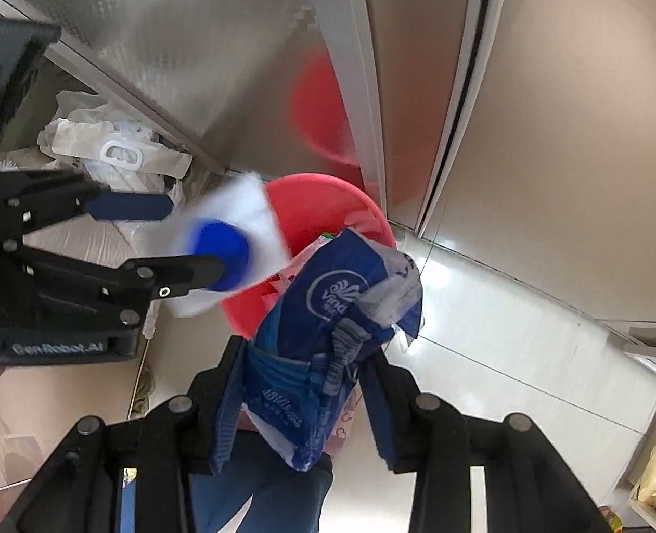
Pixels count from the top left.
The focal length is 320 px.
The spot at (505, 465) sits 2.2 in from the camera.
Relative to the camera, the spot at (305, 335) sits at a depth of 3.8 in.
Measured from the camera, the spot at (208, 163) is 19.2 in away.
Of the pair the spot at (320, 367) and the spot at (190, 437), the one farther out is the spot at (320, 367).
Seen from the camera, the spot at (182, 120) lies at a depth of 13.0 in.
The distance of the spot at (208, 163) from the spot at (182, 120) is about 6.3 in.
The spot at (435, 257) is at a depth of 22.2 in.
